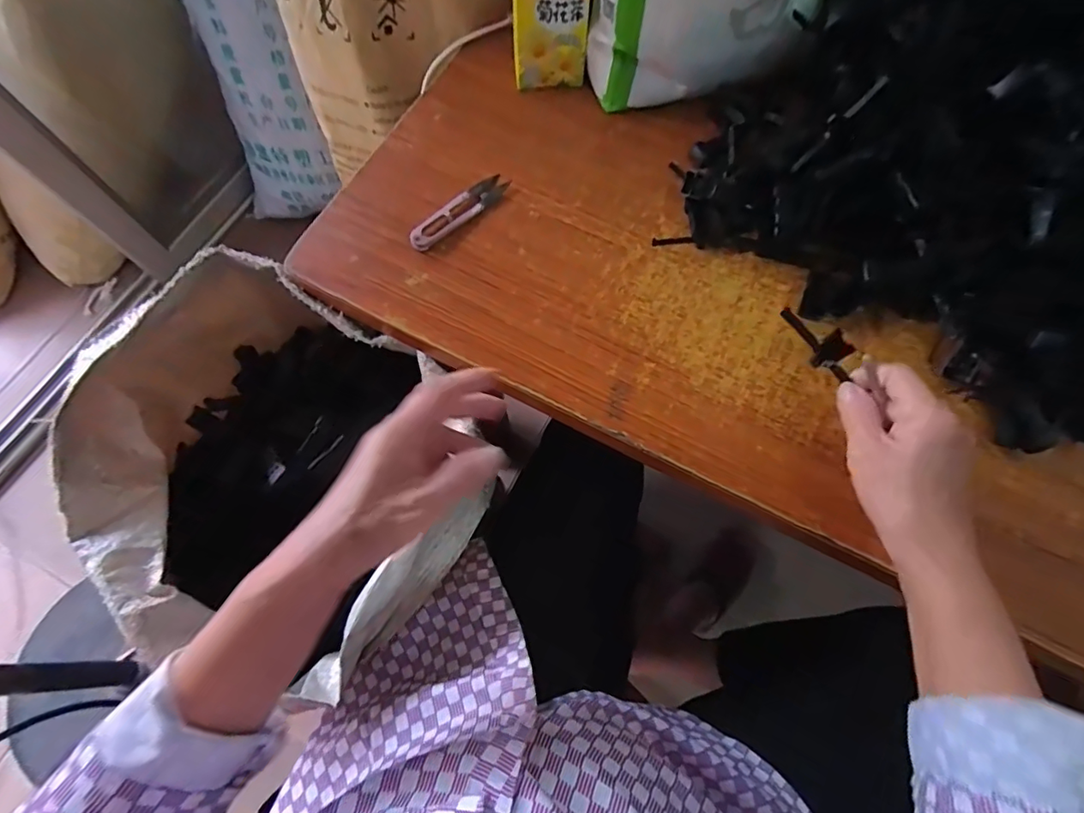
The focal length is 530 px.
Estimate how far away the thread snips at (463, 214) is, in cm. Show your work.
Edges: (412, 247), (510, 181)
Physical size ≈ 10.4 cm
Apparent size = √((510 - 412)² + (247 - 181)²) = 118 px
Depth = focal length × physical size / apparent size = 530 × 10.4 / 118 = 46.7 cm
